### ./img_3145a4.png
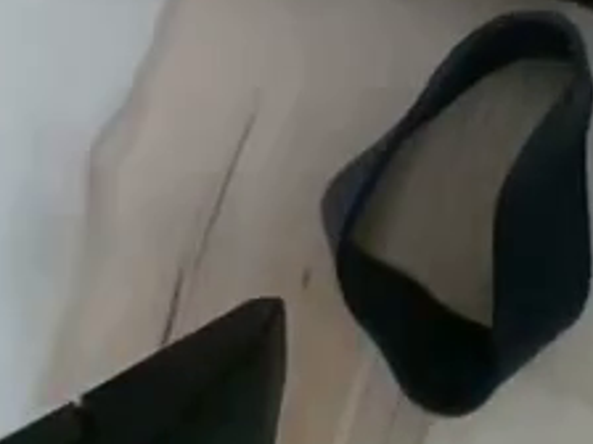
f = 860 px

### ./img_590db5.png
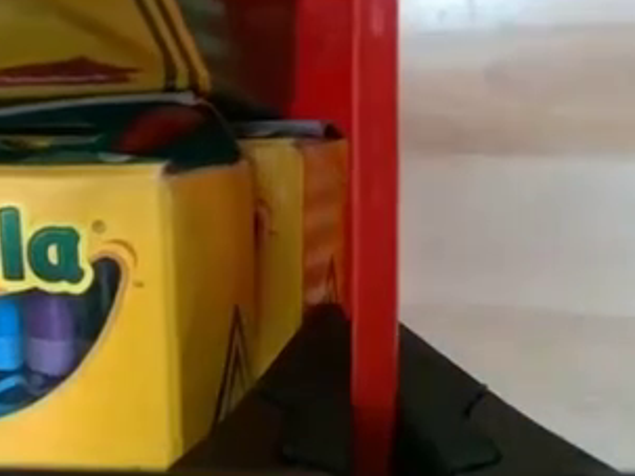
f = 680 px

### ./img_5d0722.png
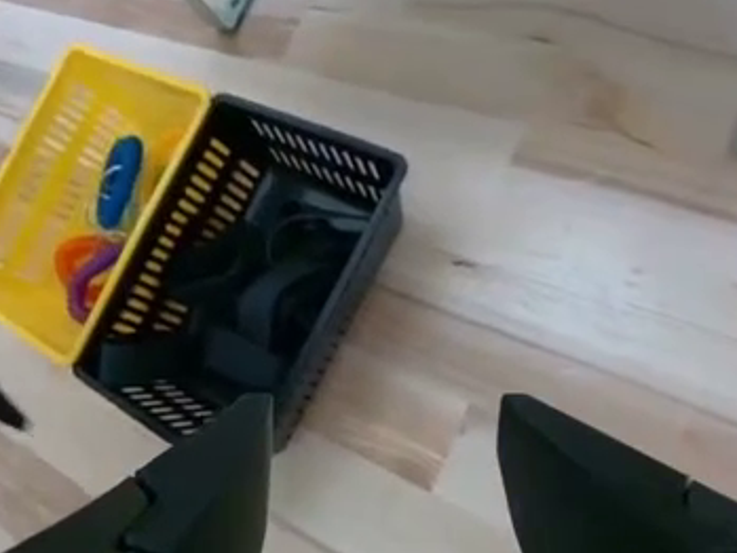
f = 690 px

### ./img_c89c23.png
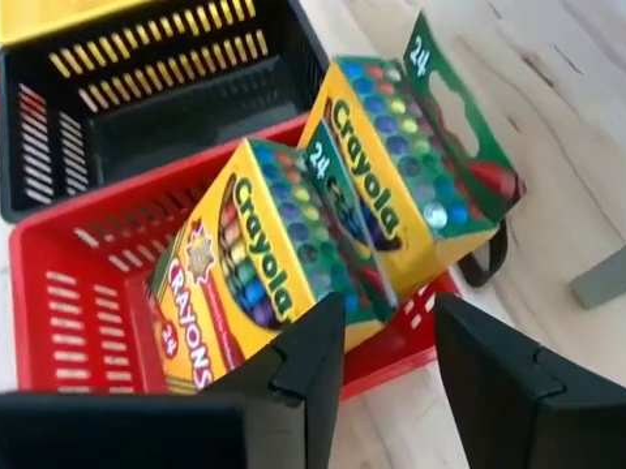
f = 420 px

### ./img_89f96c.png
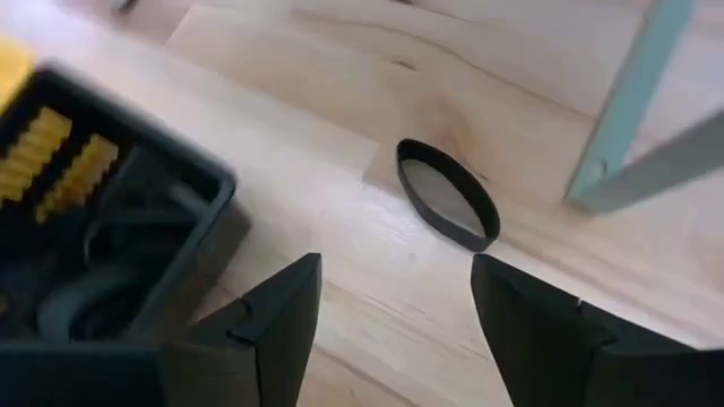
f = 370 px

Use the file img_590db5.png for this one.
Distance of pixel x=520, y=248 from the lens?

20 centimetres.

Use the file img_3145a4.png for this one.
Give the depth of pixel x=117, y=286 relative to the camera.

14 centimetres.

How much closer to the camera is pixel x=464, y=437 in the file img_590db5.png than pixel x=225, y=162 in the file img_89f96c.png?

13 centimetres.

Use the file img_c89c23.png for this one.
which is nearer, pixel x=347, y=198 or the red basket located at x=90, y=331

Pixel x=347, y=198.

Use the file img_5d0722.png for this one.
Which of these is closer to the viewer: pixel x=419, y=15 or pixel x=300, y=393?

Pixel x=300, y=393.

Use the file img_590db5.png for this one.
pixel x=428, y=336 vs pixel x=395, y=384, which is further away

Pixel x=428, y=336.

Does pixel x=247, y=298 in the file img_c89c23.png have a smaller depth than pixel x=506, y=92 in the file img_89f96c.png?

Yep.

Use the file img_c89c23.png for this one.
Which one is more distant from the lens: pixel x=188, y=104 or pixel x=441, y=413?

Pixel x=188, y=104.

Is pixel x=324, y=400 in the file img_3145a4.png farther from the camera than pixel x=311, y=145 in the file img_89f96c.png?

Nope.

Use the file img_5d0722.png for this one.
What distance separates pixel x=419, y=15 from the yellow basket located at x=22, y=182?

24 centimetres.

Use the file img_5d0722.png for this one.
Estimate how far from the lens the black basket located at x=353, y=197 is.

35 centimetres.

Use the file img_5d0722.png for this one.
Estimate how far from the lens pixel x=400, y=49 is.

38 centimetres.

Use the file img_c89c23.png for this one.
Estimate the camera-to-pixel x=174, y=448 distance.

4 centimetres.

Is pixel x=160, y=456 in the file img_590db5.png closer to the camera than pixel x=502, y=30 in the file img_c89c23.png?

Yep.

